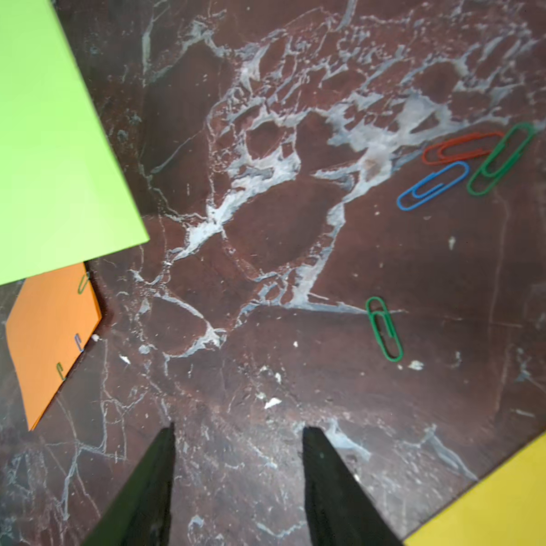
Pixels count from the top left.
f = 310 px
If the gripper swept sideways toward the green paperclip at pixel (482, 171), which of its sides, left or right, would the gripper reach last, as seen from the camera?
Right
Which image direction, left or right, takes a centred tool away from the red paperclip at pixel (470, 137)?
Left
